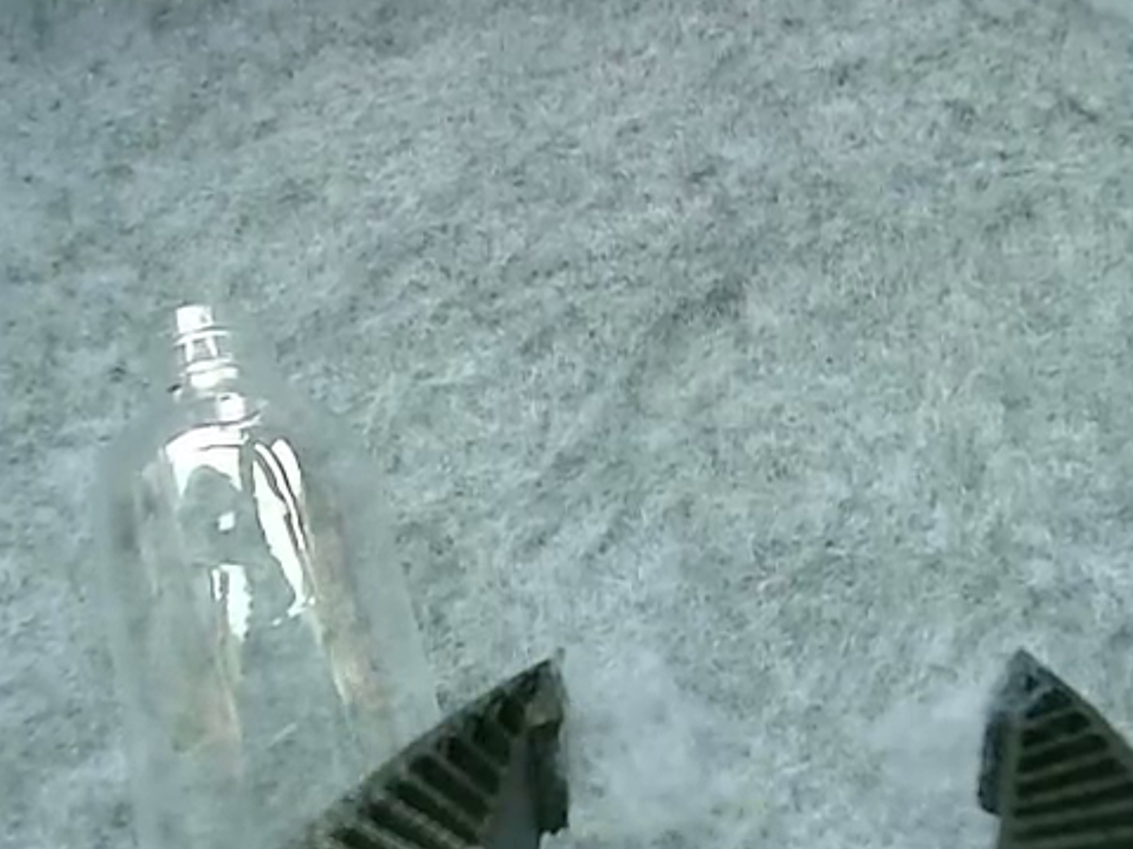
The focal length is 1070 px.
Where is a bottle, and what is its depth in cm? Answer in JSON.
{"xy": [266, 646], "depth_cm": 17.6}
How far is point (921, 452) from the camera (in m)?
0.179
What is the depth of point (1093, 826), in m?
0.101
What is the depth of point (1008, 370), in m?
0.183
